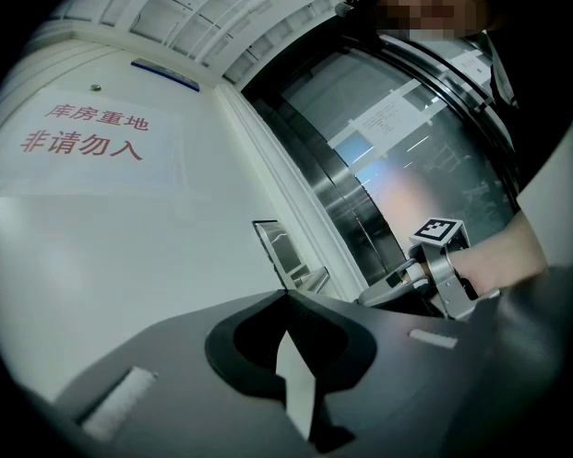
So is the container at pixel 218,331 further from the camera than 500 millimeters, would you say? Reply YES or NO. I can't find the container in this picture.
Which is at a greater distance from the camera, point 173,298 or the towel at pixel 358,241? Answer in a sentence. I'd need a view that shows the towel, and this one doesn't.
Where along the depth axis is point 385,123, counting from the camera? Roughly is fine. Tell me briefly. About 494 millimeters from the camera.
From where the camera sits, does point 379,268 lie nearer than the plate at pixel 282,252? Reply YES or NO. NO
